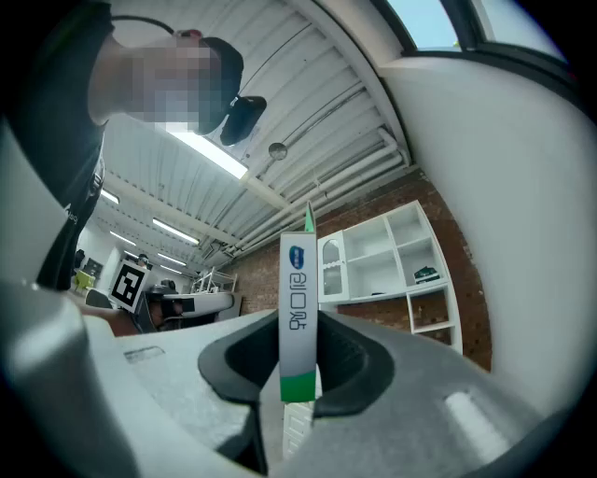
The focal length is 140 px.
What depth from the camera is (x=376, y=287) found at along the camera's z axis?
1.142 meters

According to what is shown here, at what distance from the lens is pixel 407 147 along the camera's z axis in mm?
1200

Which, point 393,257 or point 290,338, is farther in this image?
point 393,257

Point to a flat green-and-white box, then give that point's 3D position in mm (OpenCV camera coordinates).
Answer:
(297,298), at (-2, 39, 92)

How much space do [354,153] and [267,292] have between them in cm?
252.2

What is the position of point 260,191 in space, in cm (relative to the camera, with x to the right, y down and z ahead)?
(-59.8, -73.3, 204.9)

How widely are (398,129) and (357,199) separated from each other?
0.980m

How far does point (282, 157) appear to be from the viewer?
1.316m

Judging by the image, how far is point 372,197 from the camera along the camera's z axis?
1.639m

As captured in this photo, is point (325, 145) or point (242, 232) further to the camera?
point (242, 232)

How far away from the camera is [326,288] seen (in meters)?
1.224

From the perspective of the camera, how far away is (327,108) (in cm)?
119.7

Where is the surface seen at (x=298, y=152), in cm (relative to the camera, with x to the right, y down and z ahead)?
(-2.7, -115.0, 169.0)

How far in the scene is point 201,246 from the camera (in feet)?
13.745

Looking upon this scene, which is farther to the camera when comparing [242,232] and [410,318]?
[242,232]

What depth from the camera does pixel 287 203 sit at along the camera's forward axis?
236.8 cm

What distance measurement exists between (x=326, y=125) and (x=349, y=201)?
1.017m

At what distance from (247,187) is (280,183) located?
0.509 m
